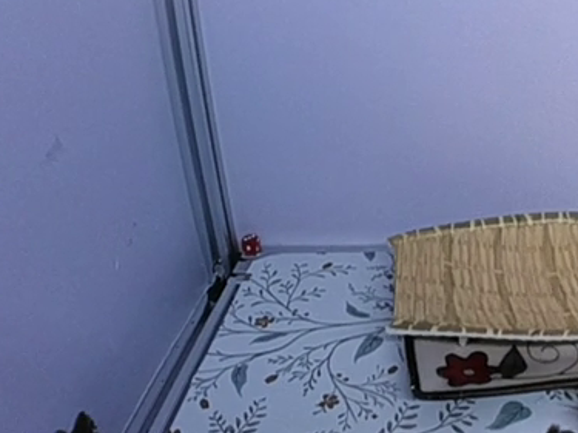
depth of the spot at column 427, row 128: 47.3 centimetres
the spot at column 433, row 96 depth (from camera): 45.9 centimetres
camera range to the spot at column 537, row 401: 29.5 centimetres
